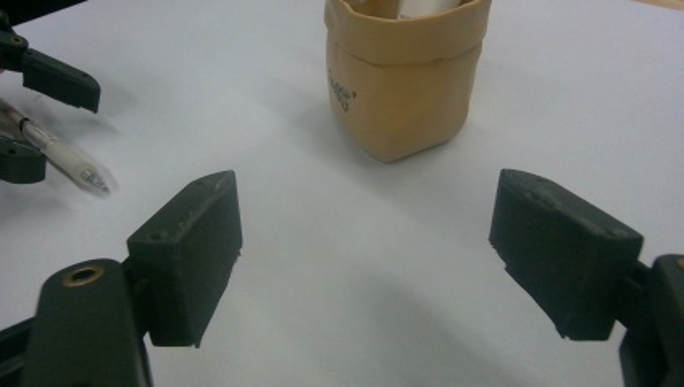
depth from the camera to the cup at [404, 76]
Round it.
14 cm.
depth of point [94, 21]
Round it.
33 cm.
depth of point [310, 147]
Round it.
20 cm.
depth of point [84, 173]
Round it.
19 cm.
